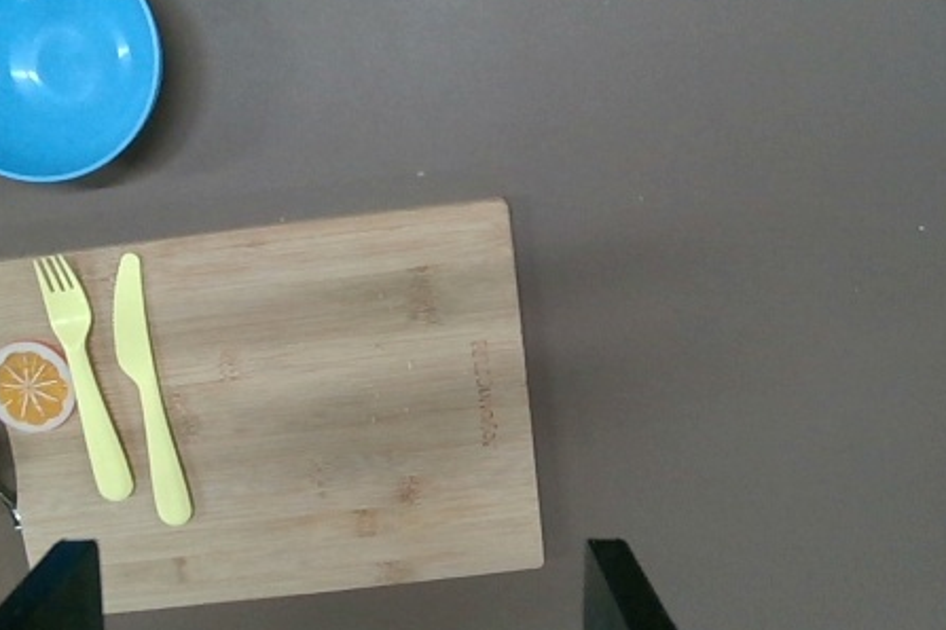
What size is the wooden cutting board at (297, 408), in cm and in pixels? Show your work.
Real size ~ 32.4 cm
Endpoints: (11, 440), (526, 383)
Size in the image = sqrt((526 - 11)**2 + (440 - 383)**2) = 518 px
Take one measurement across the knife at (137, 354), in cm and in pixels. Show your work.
Real size ~ 17.0 cm
Endpoints: (118, 262), (174, 525)
Size in the image = sqrt((174 - 118)**2 + (525 - 262)**2) = 269 px
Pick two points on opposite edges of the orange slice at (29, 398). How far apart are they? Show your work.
Real size ~ 5.7 cm
Endpoints: (18, 342), (36, 431)
Size in the image = sqrt((36 - 18)**2 + (431 - 342)**2) = 91 px
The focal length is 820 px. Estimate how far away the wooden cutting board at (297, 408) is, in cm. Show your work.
Distance = focal length * real size / size in the image = 820 * 32.4 / 518 = 51.3 cm
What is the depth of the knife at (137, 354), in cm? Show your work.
Distance = focal length * real size / size in the image = 820 * 17.0 / 269 = 51.8 cm
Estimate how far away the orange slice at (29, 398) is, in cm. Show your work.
Distance = focal length * real size / size in the image = 820 * 5.7 / 91 = 51.4 cm
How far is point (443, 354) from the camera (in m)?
0.502
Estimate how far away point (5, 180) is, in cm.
50.1
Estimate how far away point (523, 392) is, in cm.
50.5
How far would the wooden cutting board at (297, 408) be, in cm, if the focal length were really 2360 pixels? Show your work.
Distance = focal length * real size / size in the image = 2360 * 32.4 / 518 = 147.6 cm
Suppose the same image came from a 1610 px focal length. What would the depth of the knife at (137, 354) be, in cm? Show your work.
Distance = focal length * real size / size in the image = 1610 * 17.0 / 269 = 101.7 cm
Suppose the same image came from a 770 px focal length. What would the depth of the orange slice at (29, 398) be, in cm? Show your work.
Distance = focal length * real size / size in the image = 770 * 5.7 / 91 = 48.2 cm
